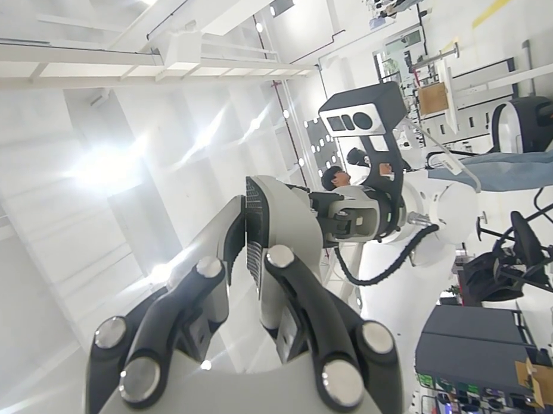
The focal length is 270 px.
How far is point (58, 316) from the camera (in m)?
4.009
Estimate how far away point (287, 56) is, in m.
7.716
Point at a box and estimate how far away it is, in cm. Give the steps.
Pixel: (434, 100)
Edge pixels: (430, 84), (434, 112)
Size in the image = √((434 - 430)² + (112 - 84)²) = 28 px
Actual size ≈ 25.4 cm
Distance from the camera = focal length · actual size / size in the image = 270 · 25.4 / 28 = 244.9 cm
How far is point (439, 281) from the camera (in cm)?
34.4
